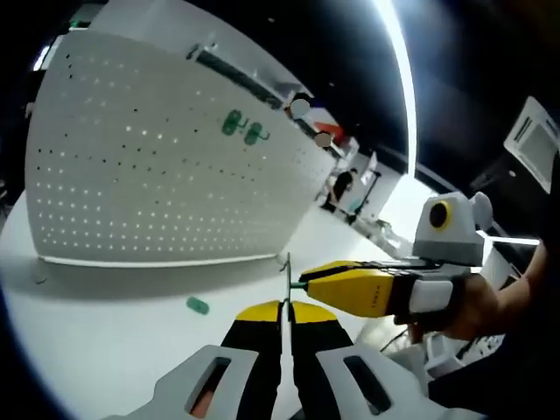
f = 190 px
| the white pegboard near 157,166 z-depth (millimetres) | 228 |
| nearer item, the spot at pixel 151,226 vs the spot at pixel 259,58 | spot at pixel 151,226 |
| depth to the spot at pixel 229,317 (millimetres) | 315 |
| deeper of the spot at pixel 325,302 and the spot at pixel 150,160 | spot at pixel 150,160 |
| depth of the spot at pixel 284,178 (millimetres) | 437 |
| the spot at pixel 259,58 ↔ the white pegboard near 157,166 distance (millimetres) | 3012 |
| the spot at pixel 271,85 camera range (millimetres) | 2551 |
